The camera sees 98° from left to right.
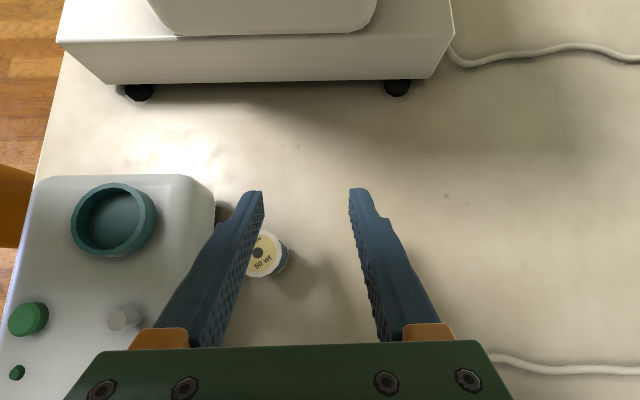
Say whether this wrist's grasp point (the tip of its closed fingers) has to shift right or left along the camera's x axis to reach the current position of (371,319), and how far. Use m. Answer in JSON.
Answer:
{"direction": "right", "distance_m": 0.048}

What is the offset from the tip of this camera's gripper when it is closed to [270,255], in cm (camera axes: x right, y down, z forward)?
(-2.5, 3.6, 2.0)

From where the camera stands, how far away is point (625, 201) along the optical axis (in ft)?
0.773

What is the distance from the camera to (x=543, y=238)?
22.9cm

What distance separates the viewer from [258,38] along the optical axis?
20.9cm

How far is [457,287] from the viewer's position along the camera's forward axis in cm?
22.0

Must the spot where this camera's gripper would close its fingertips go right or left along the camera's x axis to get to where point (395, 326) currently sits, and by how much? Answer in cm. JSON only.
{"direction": "right", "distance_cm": 2.9}

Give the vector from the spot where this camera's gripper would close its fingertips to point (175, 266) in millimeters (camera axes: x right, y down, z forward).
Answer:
(-79, 39, 2)

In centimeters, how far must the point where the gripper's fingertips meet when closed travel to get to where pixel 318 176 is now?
7.8

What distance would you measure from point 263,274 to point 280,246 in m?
0.021

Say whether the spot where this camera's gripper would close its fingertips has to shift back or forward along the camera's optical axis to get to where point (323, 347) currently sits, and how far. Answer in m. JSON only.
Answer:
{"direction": "back", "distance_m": 0.109}

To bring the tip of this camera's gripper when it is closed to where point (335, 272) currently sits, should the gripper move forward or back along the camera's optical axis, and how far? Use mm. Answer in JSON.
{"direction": "forward", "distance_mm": 56}

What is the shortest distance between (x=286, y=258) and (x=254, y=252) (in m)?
0.041

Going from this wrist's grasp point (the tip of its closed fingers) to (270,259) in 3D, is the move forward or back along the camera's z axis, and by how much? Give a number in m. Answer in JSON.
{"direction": "forward", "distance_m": 0.019}

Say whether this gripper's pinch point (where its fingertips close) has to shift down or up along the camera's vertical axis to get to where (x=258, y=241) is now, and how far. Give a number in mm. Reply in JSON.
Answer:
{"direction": "down", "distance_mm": 27}

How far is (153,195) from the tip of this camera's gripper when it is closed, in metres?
0.097

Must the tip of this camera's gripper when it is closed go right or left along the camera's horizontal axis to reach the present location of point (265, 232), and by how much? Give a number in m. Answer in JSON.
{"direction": "left", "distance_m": 0.029}

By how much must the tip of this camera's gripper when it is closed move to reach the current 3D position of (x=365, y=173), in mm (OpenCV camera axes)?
(48, -24, 75)

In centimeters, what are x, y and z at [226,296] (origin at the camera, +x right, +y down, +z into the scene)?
(-3.2, 3.3, 9.7)
